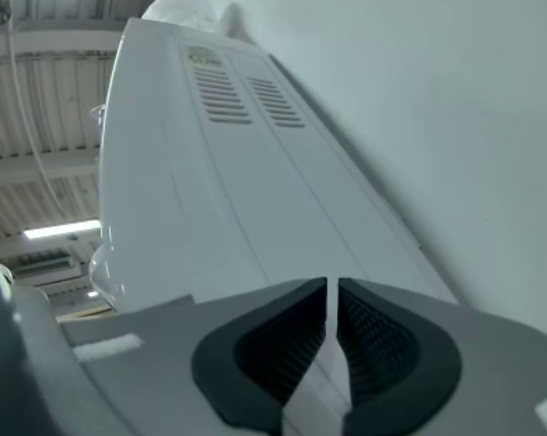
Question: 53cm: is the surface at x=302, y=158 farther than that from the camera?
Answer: no

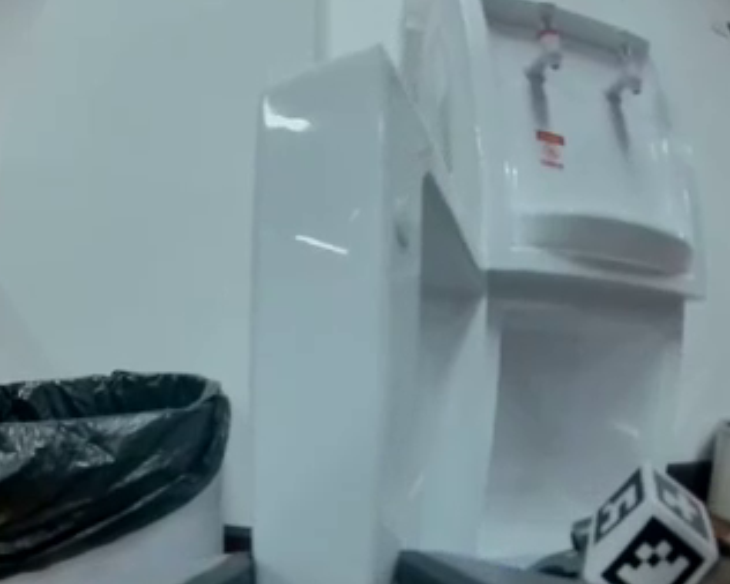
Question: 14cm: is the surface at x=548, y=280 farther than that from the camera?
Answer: yes

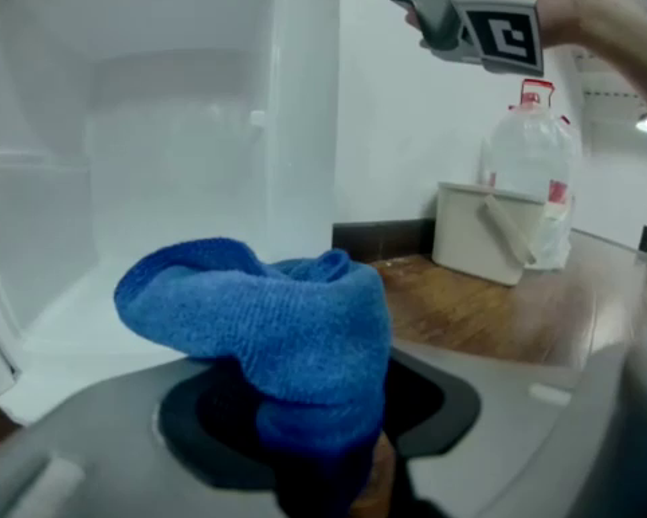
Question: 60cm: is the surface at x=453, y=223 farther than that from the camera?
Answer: no

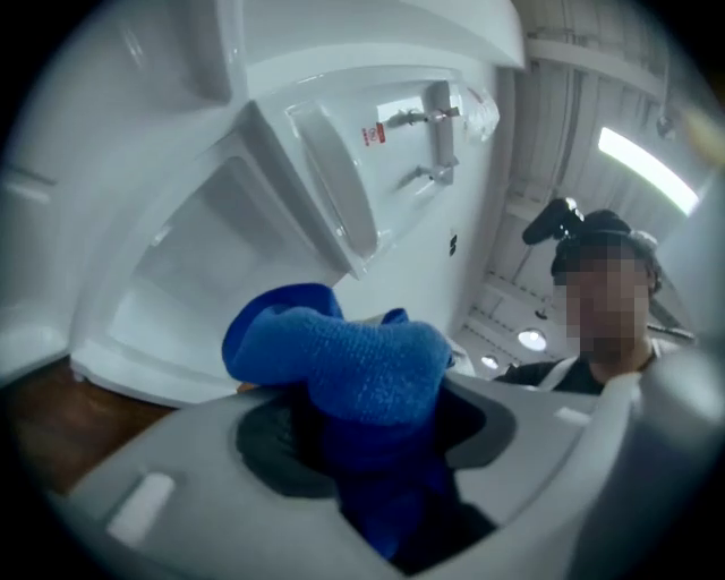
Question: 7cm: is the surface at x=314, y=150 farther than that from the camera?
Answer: yes

